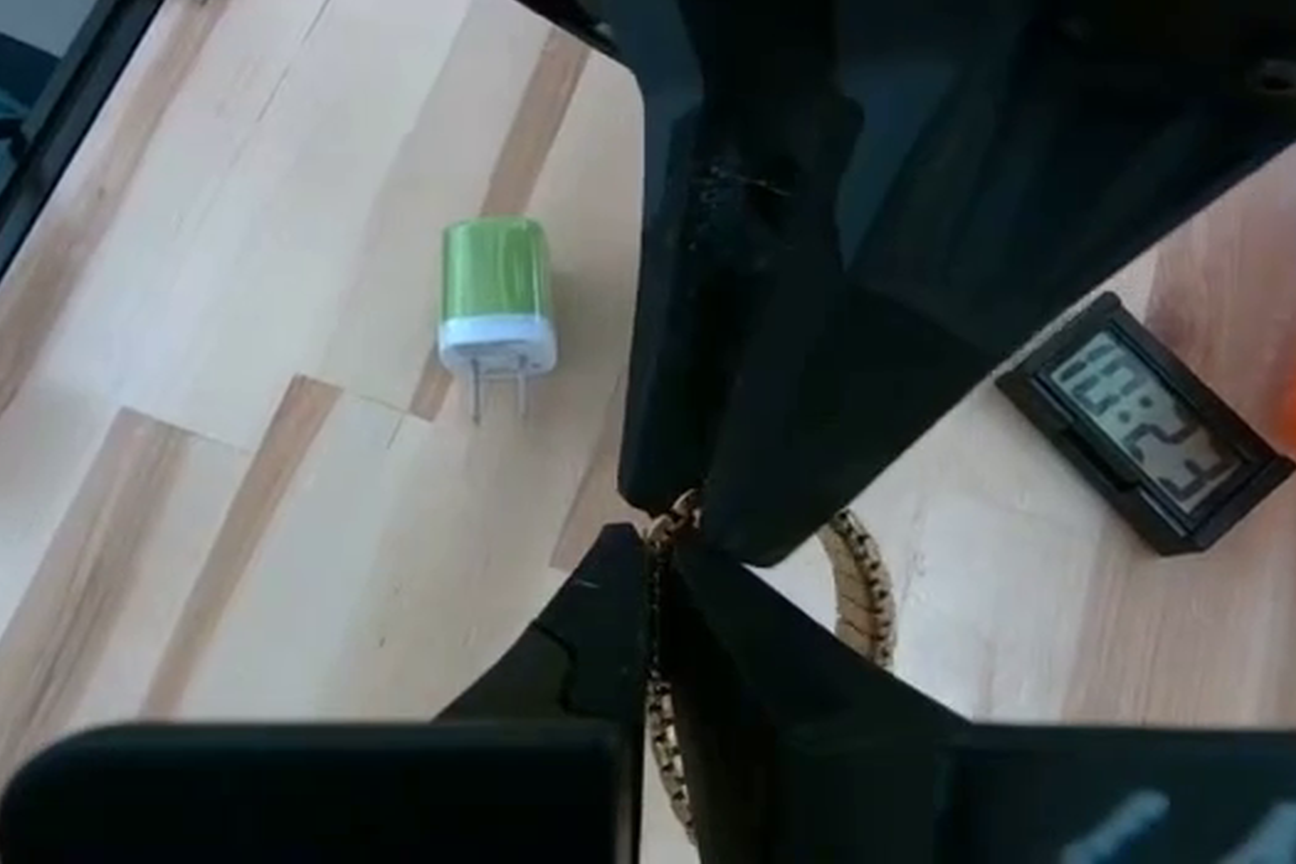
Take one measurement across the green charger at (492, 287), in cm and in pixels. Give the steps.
Physical span ≈ 4.1 cm
Edge pixels: (487, 217), (499, 374)
Span in pixels = √((499 - 487)² + (374 - 217)²) = 157 px
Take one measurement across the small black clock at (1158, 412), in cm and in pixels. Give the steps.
Physical span ≈ 3.8 cm
Edge pixels: (1090, 482), (1196, 375)
Span in pixels = √((1196 - 1090)² + (482 - 375)²) = 151 px
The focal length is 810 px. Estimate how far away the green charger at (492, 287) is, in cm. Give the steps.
Depth = focal length × physical span / span in pixels = 810 × 4.1 / 157 = 21.2 cm
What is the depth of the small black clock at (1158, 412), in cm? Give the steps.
Depth = focal length × physical span / span in pixels = 810 × 3.8 / 151 = 20.4 cm
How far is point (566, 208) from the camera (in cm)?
23.9
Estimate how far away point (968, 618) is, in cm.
20.4
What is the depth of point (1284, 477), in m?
0.197
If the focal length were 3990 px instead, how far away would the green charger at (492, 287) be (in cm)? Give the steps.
Depth = focal length × physical span / span in pixels = 3990 × 4.1 / 157 = 104.2 cm
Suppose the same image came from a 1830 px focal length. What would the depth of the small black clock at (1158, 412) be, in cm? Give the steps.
Depth = focal length × physical span / span in pixels = 1830 × 3.8 / 151 = 46.1 cm
